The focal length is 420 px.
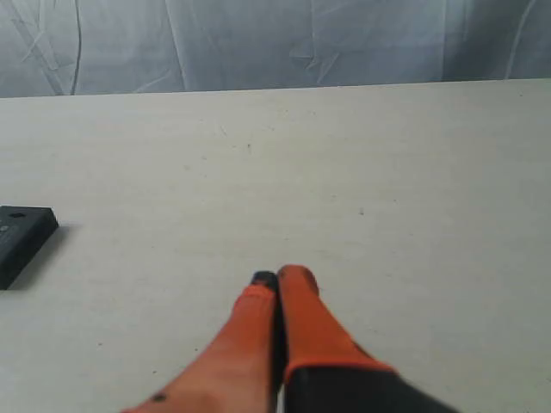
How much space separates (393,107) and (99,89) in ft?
1.870

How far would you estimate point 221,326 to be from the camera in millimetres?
314

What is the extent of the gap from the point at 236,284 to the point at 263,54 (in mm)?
519

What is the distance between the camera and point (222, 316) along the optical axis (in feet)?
1.056

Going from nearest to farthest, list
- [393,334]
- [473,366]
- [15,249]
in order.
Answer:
[473,366] → [393,334] → [15,249]

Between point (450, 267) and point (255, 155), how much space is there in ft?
0.828

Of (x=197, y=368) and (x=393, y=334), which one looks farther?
(x=393, y=334)

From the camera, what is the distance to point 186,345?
30.4 centimetres

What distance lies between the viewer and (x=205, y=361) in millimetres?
75

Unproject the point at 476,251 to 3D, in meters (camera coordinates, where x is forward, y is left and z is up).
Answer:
(0.357, -0.169, -0.052)

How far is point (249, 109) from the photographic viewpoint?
23.92 inches

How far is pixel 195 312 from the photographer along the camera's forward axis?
326mm

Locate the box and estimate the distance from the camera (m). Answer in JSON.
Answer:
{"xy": [22, 237], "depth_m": 0.375}

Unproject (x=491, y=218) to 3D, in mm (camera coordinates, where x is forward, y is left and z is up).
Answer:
(388, -197, -26)

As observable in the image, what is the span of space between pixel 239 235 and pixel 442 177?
8.66 inches

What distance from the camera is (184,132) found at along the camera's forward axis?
22.28 inches

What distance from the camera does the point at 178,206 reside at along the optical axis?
0.435 metres

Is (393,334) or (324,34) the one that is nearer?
(393,334)
